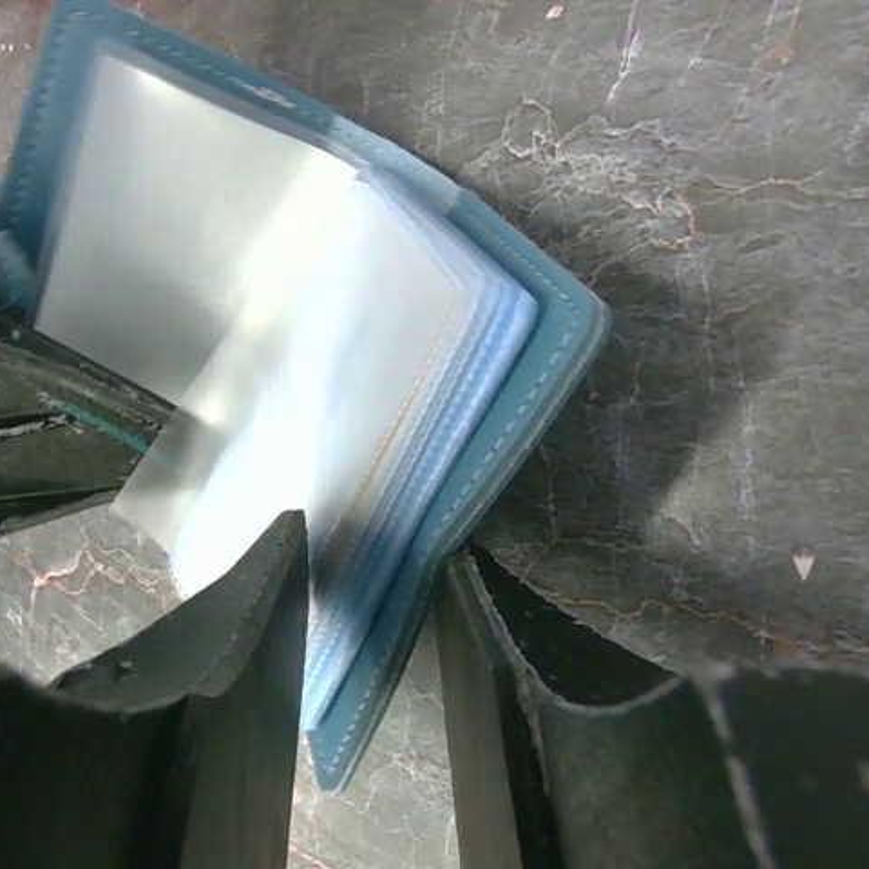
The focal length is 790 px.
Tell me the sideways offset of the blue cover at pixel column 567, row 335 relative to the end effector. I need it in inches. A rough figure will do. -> right 1 in
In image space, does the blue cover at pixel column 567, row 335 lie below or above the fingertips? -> above
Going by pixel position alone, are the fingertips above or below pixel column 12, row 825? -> above
